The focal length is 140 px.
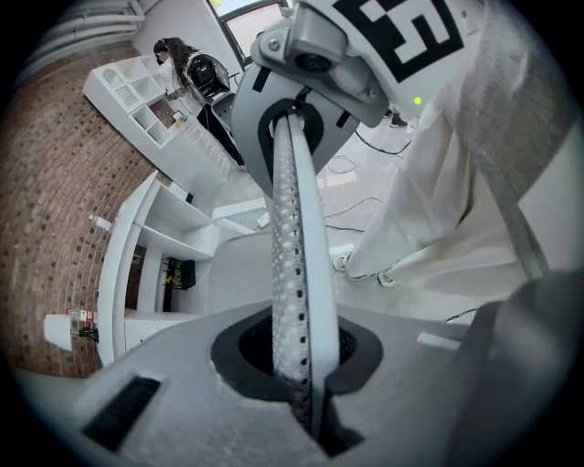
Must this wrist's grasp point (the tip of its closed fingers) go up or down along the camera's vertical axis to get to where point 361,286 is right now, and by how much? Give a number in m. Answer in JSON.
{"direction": "down", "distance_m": 0.285}

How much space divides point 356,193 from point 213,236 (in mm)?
1269

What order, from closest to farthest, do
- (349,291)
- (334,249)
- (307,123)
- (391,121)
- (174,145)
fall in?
(307,123) → (349,291) → (334,249) → (174,145) → (391,121)

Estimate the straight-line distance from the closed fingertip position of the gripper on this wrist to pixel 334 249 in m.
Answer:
0.817

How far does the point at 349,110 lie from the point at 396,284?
92.7cm

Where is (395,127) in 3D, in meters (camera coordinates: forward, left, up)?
(1.212, -1.270, 1.268)

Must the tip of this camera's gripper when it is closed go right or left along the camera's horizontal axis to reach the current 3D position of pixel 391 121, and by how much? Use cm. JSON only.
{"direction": "right", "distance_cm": 120.7}

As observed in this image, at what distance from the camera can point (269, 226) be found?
1.082 m

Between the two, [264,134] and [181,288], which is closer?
[264,134]

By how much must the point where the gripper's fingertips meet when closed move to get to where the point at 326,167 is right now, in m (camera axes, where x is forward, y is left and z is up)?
(1.071, -0.306, 0.632)

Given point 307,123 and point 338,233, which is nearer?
point 307,123

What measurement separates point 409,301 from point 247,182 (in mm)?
1723

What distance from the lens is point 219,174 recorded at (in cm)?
147.3

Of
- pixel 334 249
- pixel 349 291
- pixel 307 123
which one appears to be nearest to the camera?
pixel 307 123

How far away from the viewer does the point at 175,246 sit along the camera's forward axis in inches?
33.32

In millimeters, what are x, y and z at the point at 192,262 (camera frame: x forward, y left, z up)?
(1153, 961, -311)

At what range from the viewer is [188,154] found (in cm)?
114.0

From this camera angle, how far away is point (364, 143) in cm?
120.3

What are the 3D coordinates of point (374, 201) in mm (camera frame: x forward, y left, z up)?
(934, -620, 220)

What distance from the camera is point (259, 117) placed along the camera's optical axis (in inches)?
3.04

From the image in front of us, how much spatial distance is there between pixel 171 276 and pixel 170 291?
15.4 cm

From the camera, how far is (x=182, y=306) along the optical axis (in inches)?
39.80

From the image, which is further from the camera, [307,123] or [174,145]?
[174,145]

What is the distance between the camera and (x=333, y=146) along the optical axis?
101mm

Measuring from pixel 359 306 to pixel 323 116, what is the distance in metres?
0.887

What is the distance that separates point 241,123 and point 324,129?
0.061 meters

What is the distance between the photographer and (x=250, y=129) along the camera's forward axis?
8.3cm
